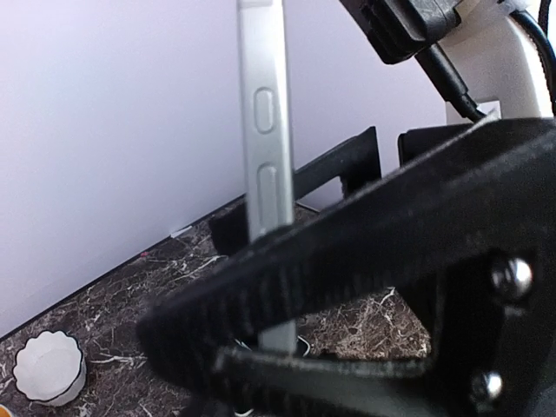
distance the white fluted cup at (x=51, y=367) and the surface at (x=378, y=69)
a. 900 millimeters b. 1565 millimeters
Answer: a
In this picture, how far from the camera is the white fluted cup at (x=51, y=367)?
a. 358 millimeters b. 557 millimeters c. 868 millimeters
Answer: a
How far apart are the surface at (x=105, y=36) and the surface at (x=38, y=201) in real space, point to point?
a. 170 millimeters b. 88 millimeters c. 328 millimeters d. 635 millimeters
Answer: c
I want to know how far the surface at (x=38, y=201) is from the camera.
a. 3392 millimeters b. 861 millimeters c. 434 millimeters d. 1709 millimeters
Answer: c
